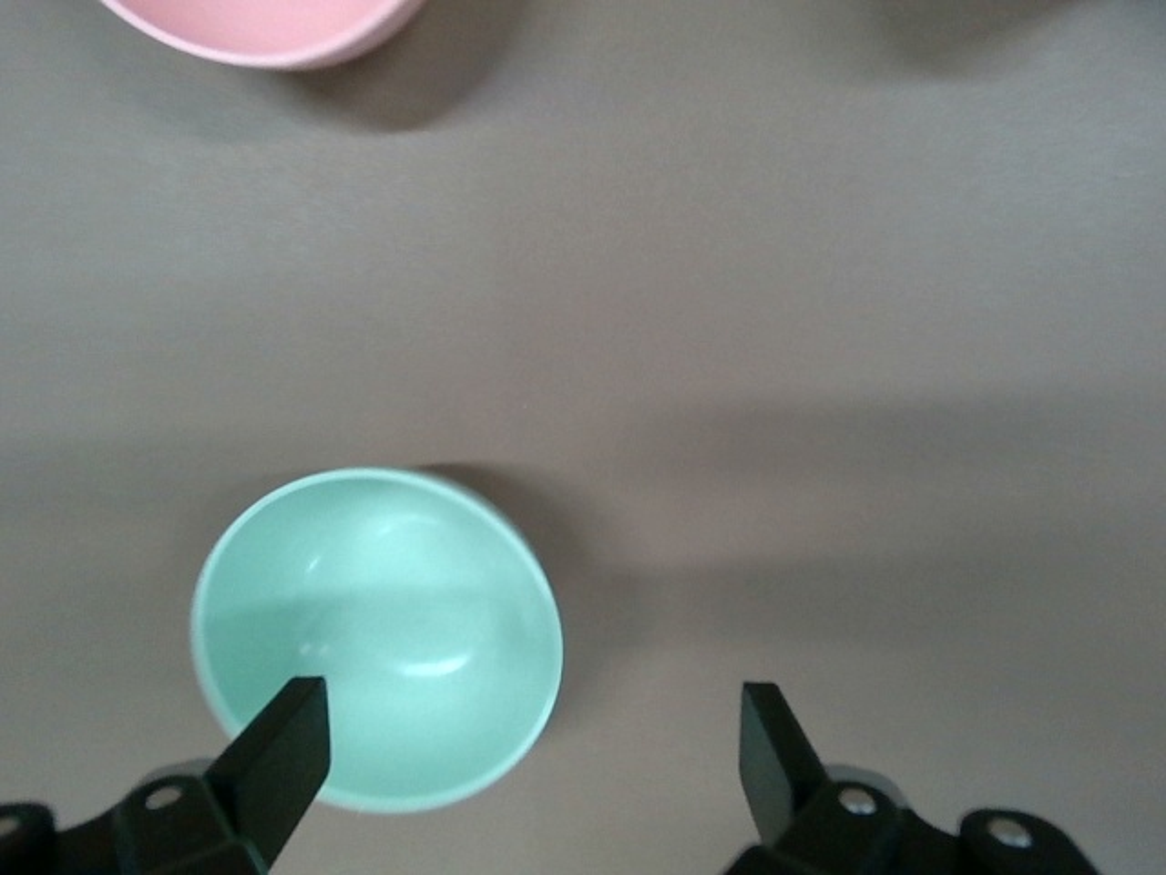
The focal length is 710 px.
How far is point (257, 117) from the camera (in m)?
0.27
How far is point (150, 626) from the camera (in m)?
0.31
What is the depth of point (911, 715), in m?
0.31
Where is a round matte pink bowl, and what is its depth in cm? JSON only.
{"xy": [277, 35], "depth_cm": 24.4}
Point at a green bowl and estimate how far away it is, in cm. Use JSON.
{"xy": [383, 582], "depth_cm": 29.8}
